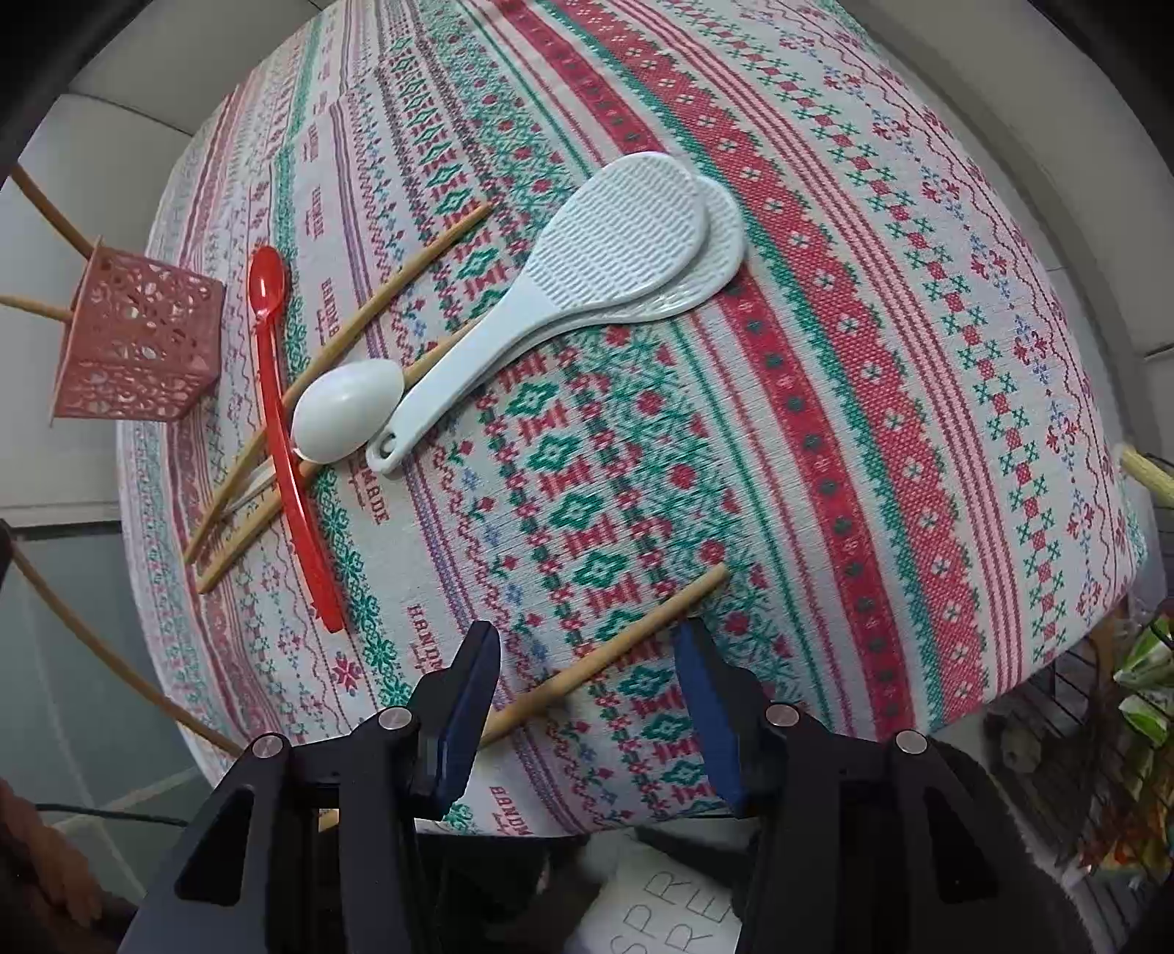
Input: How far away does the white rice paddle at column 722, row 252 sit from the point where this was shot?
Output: 100 mm.
